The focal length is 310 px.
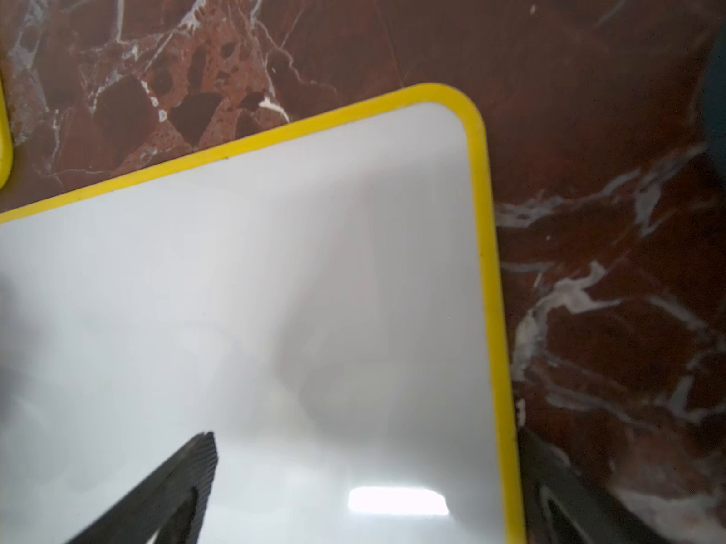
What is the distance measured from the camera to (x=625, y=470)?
0.088m

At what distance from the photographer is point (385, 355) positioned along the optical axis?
0.112 m

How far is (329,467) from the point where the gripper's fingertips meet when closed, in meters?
0.033

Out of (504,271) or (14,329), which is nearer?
(504,271)

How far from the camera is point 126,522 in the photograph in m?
0.062

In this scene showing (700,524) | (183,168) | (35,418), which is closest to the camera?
(700,524)

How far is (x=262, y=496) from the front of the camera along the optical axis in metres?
0.128

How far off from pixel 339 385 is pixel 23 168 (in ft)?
0.783

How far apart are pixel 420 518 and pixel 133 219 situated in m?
0.178

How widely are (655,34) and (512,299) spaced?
8.0 cm

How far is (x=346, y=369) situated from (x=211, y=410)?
0.224ft

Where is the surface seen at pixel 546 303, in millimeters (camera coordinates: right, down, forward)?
(57, 9, 95)

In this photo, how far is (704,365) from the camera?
0.271 ft

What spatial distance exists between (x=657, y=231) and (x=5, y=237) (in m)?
0.326

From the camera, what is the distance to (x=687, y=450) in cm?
8.3

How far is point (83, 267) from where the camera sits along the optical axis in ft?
0.546

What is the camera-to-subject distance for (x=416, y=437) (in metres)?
0.107

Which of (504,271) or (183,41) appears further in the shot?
(183,41)

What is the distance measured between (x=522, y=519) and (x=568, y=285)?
69mm

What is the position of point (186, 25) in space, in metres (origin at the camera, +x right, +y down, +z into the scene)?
(-0.085, -0.111, 0.148)

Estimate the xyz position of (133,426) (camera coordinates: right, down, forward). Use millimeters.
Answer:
(-114, 72, 152)

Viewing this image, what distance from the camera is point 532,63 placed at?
0.098 m

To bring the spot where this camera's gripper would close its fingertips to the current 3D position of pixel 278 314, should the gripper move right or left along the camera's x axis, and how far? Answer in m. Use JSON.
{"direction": "left", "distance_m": 0.035}

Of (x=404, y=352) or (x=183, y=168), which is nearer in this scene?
(x=404, y=352)

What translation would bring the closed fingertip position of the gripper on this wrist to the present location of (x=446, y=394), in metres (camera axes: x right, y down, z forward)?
(0.028, -0.012, 0.009)

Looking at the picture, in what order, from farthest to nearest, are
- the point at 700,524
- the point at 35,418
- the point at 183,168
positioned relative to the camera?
the point at 35,418
the point at 183,168
the point at 700,524

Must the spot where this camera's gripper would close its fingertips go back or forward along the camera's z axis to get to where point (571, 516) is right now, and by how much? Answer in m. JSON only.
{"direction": "back", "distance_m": 0.025}
